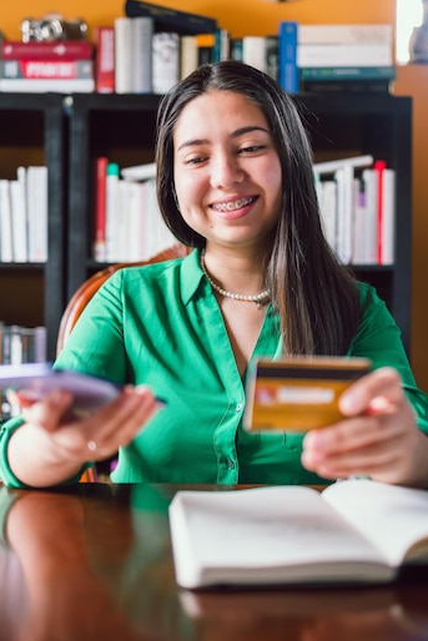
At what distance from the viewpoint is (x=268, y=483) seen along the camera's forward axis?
3.90 ft

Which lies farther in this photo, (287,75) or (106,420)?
(287,75)

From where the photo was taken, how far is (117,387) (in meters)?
0.74

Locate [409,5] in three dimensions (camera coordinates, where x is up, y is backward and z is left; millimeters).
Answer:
(1090, -2841, -678)

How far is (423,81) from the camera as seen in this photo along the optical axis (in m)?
2.71

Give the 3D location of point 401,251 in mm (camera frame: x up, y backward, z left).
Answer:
(197, -2337, -532)

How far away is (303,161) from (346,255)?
1.06 metres

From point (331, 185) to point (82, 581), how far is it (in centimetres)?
191

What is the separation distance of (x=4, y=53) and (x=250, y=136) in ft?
4.53

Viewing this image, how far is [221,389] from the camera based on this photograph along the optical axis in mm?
1239

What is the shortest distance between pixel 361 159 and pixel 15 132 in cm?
106

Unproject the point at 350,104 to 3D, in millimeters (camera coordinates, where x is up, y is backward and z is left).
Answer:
(619, -2349, -389)

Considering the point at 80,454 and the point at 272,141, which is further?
the point at 272,141

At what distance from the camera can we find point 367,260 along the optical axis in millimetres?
2371

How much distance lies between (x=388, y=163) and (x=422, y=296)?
0.51 metres

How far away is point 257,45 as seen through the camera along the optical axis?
7.97 feet

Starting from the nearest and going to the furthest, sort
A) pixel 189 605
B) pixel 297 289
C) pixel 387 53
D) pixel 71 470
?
1. pixel 189 605
2. pixel 71 470
3. pixel 297 289
4. pixel 387 53

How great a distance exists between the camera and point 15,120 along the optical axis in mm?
2453

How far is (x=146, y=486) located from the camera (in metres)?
1.04

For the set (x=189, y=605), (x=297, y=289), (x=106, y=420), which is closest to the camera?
(x=189, y=605)

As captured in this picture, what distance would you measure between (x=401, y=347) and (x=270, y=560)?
0.71 m

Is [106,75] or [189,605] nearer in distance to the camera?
[189,605]

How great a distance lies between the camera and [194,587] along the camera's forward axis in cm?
61
